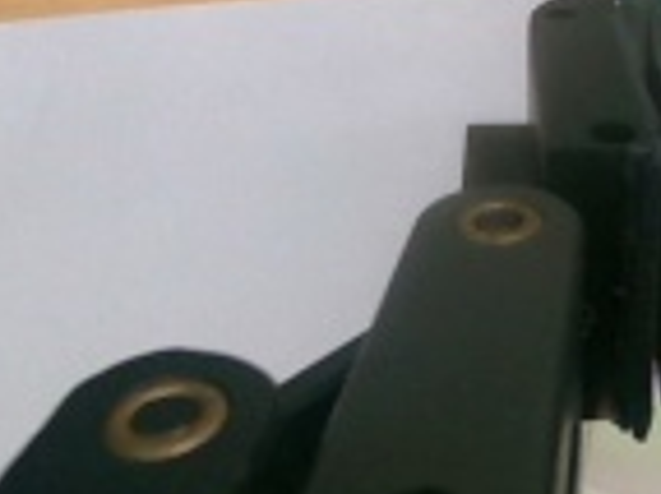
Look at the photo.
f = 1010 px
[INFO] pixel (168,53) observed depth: 10.4 in
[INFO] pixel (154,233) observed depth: 9.5 in
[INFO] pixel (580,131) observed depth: 3.3 in
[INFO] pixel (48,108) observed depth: 10.2 in
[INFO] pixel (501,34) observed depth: 10.1 in
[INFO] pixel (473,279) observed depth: 2.8 in
